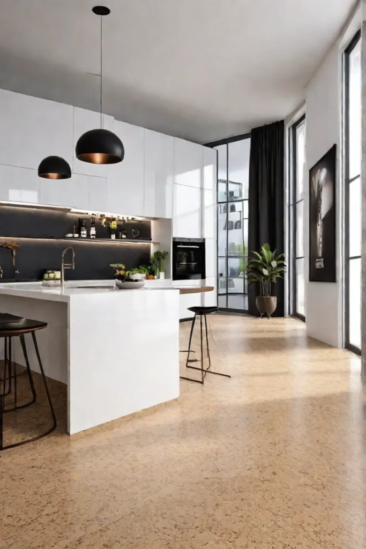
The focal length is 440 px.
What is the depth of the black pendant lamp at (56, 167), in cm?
417.2
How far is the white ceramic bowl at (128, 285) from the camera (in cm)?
314.1
